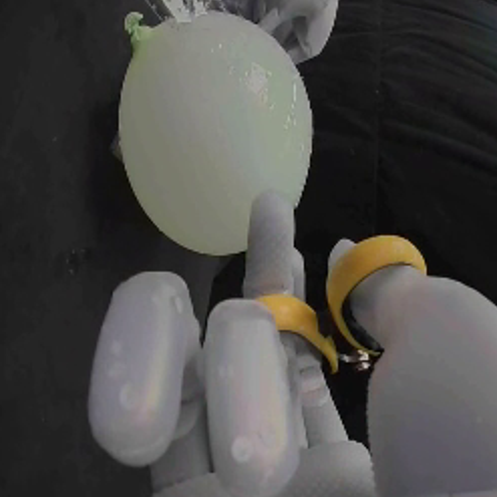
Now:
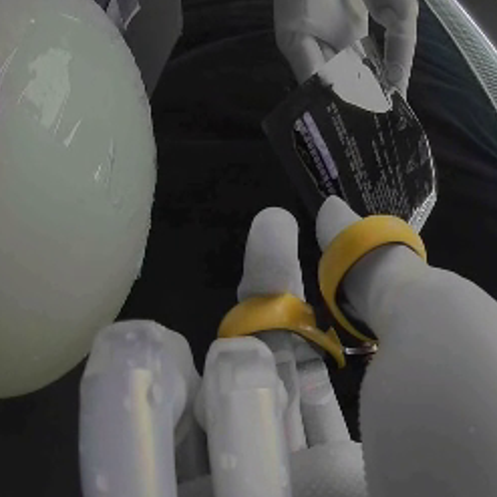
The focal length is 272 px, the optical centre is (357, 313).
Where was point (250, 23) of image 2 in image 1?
[346, 24]
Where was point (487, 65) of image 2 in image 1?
out of view
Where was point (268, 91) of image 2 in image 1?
[360, 91]
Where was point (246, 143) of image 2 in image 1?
[339, 135]
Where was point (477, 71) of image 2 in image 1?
out of view
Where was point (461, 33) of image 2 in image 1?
out of view
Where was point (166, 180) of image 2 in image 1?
hidden
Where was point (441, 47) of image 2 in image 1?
out of view
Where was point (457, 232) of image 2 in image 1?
out of view
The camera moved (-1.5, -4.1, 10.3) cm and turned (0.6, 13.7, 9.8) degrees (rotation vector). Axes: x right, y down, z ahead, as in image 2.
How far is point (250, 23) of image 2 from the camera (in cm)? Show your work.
Match in image 1: (346, 24)
Lens distortion: too large to triangulate
Depth by eye: about 98.3 cm
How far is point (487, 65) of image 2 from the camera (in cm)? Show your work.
Match in image 1: out of view, so can't triangulate
Depth by eye: about 140.1 cm
